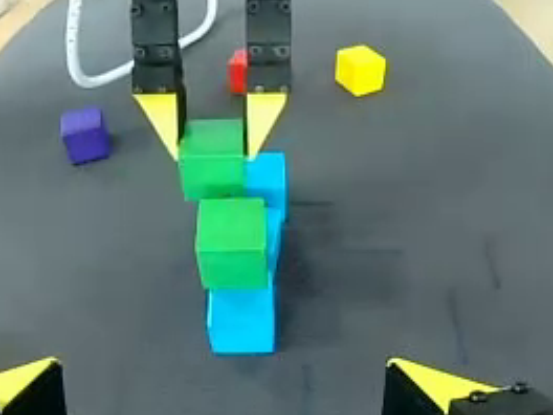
Prompt: Out of the purple cube at (x=84, y=133) and the green cube at (x=233, y=225), which one is the farther away?
1) the purple cube
2) the green cube
Response: 1

Prompt: Am I right that the blue cube at (x=241, y=319) is wider than 7 cm?
1) No
2) Yes
Response: 1

Prompt: Which sits further from the lens, the blue cube at (x=241, y=319) or the yellow cube at (x=359, y=70)?
1) the yellow cube
2) the blue cube
Response: 1

Prompt: With the gripper opened to 6 cm, will the green cube at (x=233, y=225) fit between the fingers?
1) Yes
2) No
Response: 1

Prompt: Q: distance between the green cube at (x=233, y=225) and the purple cube at (x=84, y=133)?
1) 24.3 cm
2) 16.6 cm
3) 52.6 cm
4) 35.8 cm
Response: 2

